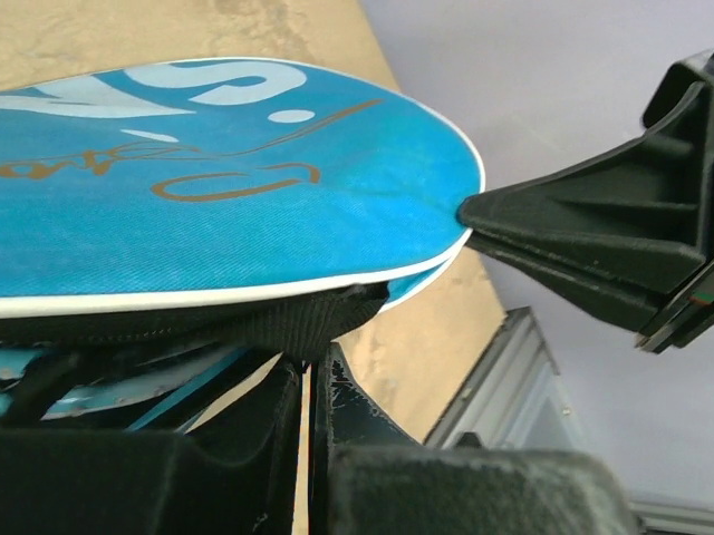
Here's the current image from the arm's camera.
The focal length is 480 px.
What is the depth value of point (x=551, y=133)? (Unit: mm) about 477 millimetres
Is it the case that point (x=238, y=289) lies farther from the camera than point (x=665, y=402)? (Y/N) N
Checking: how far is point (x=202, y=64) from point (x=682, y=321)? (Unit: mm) about 282 millimetres
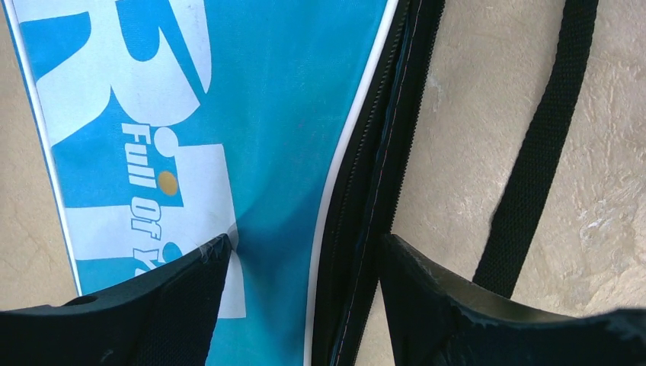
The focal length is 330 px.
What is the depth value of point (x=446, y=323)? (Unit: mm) about 80 millimetres
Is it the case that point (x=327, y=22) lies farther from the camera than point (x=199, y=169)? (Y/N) N
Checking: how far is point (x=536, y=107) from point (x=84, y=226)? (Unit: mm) about 226 millimetres
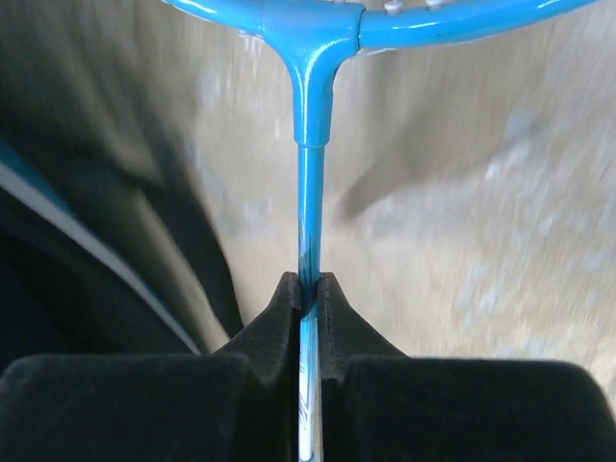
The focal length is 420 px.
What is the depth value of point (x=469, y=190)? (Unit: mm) about 132 millimetres
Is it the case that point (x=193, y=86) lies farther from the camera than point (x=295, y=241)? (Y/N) N
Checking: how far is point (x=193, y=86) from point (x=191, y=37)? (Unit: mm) about 17 millimetres
